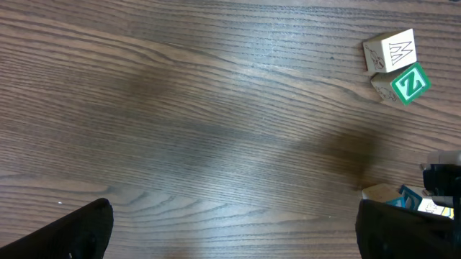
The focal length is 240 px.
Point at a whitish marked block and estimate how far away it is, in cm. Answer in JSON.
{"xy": [390, 50], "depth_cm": 20.6}
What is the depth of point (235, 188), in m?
0.271
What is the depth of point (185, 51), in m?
0.224
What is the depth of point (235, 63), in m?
0.230
